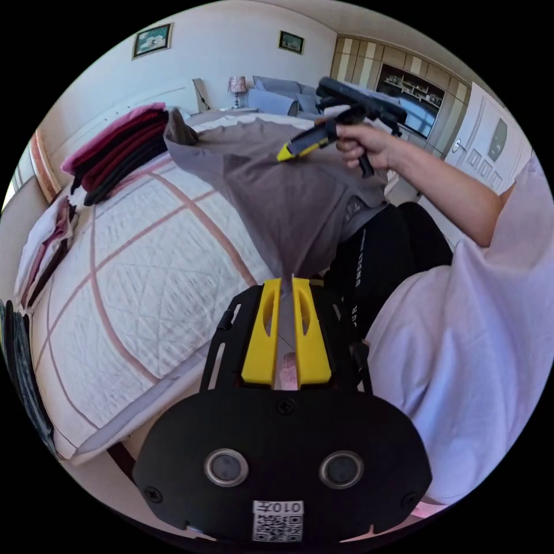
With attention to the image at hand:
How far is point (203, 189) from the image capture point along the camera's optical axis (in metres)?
0.245

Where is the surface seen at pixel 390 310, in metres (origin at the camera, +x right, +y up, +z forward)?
(0.155, -0.038, 0.192)

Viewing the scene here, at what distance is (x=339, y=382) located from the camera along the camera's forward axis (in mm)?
57

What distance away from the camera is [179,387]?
182 mm

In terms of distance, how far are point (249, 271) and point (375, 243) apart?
31.1cm

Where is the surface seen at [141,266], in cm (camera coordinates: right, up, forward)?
(-18.6, 2.2, 17.2)

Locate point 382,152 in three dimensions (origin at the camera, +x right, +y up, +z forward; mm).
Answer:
(202, 254, 213)

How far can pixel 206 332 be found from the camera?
194mm

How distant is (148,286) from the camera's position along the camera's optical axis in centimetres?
16.6

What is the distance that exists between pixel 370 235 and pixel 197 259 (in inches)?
15.61

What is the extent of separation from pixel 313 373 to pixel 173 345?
18.9cm

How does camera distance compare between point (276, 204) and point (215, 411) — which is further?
point (276, 204)

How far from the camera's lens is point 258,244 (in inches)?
8.91

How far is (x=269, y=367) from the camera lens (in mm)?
66

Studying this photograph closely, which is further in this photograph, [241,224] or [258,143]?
[258,143]

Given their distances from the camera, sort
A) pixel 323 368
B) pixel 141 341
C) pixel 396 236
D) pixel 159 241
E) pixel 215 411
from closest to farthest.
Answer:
pixel 215 411
pixel 323 368
pixel 141 341
pixel 159 241
pixel 396 236

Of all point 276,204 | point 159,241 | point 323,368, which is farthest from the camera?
point 276,204

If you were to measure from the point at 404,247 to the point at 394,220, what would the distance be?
0.110m

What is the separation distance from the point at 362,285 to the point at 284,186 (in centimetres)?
24.4

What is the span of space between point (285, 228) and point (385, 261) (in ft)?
0.757

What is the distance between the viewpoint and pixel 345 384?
0.056 meters

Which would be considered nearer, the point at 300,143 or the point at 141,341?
the point at 141,341

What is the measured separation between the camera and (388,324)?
0.181m
